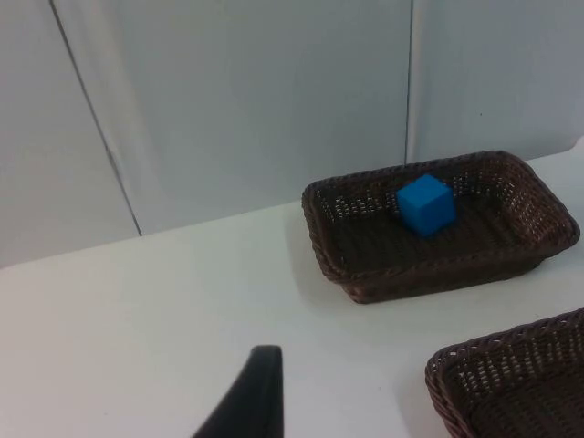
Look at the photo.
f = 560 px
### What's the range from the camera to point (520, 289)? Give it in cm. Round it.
65

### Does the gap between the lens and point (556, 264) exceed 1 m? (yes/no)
No.

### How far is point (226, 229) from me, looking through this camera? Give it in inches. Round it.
31

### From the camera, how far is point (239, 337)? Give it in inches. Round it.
25

